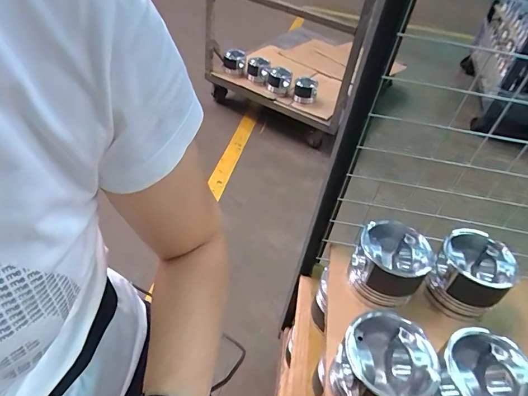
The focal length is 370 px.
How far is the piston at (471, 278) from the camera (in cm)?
61.9
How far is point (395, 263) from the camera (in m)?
0.564
